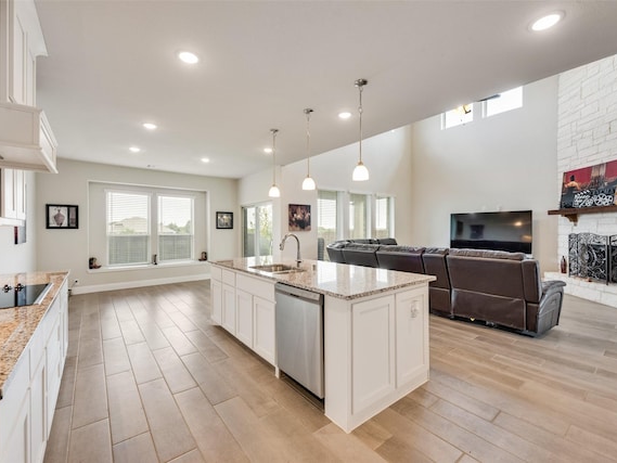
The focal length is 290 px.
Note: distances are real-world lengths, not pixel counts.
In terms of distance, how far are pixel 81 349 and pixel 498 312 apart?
4.76 meters

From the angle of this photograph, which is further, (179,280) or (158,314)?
(179,280)

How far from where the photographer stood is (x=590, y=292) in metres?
5.00

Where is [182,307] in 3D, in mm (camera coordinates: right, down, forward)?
(-2064, 1240, 4646)

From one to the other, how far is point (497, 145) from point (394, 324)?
711 cm

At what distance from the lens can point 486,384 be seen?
2.40 metres

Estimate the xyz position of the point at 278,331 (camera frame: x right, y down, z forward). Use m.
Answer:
(-0.27, 0.86, 2.47)

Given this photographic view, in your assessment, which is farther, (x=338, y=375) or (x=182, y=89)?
(x=182, y=89)

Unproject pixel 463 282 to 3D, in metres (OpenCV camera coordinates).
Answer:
(1.99, 0.66, 3.74)

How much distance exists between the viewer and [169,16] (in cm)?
180

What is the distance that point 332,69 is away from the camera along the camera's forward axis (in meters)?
2.45

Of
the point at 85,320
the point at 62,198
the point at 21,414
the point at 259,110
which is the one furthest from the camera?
the point at 62,198

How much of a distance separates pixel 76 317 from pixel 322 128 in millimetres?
4459

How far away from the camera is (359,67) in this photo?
7.93 ft

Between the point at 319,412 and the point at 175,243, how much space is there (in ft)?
19.5

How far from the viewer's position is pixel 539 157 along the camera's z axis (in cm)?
655

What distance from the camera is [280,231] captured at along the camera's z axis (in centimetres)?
601

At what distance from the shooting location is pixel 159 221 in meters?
6.68

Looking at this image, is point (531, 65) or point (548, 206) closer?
point (531, 65)

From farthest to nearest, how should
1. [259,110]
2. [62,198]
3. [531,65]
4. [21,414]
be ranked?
[62,198] > [259,110] > [531,65] > [21,414]

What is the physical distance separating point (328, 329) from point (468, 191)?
735 centimetres

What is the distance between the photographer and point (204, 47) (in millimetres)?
2102

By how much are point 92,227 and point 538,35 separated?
726cm
